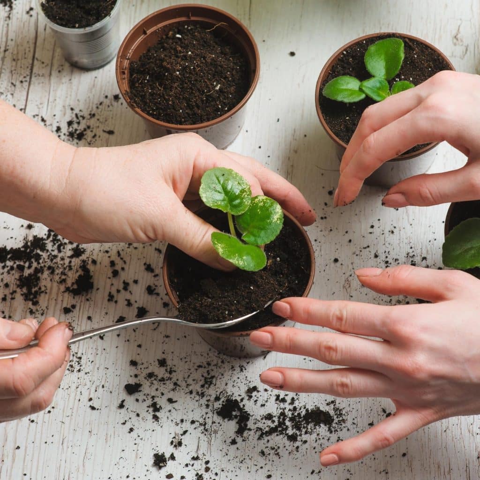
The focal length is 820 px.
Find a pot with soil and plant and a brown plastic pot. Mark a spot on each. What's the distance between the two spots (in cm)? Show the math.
Pot with soil and plant: pixel (253, 258), depth ≈ 42.8 cm
Brown plastic pot: pixel (400, 161), depth ≈ 49.2 cm
Offset in the image plane ≈ 10.5 cm
Depth offset = 49.2 − 42.8 = 6.4 cm
Distance = √(offset in the image plane² + depth offset²) = √(10.5² + 6.4²) = 12.3 cm
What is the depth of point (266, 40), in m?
0.573
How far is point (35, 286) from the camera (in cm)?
52.7
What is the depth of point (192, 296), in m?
0.464
